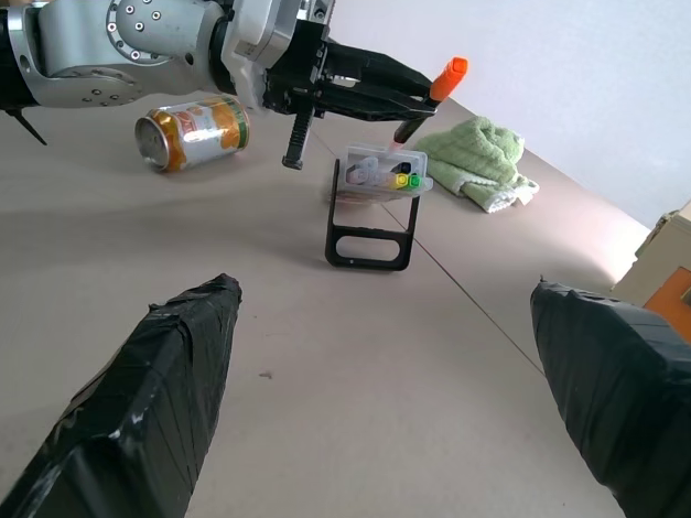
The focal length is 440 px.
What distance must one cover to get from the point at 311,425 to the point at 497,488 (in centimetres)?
10.7

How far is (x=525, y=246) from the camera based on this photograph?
0.459 metres

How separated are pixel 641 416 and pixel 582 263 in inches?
17.64

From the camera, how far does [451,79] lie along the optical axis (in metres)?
0.263

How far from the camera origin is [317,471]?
21.9cm

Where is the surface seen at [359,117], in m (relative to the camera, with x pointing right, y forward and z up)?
(0.009, 0.297, 0.097)

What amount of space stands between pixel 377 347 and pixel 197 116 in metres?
0.279

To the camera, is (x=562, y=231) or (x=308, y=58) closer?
(x=308, y=58)

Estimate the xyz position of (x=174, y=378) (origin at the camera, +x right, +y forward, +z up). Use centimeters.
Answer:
(-2.5, 6.4, -1.8)

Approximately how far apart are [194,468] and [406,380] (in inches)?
8.47

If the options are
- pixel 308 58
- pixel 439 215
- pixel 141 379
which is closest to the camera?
pixel 141 379

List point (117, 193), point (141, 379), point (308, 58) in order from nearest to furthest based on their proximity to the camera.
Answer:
point (141, 379)
point (308, 58)
point (117, 193)

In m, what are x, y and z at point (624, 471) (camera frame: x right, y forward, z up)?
(0.044, 0.069, -0.034)

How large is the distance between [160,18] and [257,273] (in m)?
0.174

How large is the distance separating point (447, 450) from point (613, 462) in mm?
191

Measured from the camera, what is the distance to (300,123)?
11.23 inches

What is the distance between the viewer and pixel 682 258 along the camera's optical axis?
1.016 ft

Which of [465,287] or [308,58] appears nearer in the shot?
[308,58]

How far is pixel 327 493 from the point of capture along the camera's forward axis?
0.694 feet

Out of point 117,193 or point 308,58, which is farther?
point 117,193

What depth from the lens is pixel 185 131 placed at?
0.399m

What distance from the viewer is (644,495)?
0.066m

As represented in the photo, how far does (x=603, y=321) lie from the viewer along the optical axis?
0.244 feet
